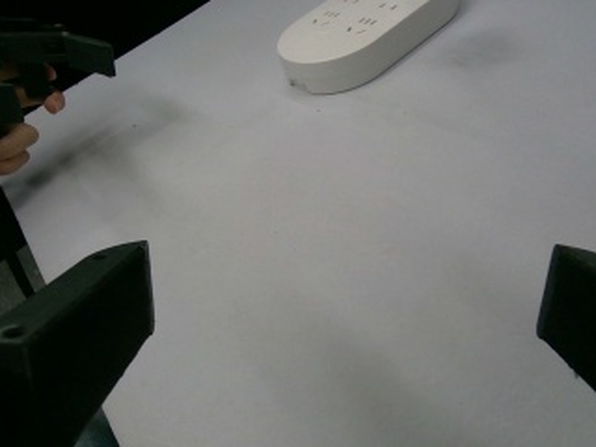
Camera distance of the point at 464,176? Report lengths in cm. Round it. 23 cm or so.
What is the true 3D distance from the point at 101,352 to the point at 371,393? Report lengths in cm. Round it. It's about 13 cm.
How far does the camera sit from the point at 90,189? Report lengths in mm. Somewhere near 354 mm.
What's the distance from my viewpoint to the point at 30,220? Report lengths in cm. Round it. Around 35 cm.
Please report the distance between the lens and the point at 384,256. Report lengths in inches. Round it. I'd say 9 in.
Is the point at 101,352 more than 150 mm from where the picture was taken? No
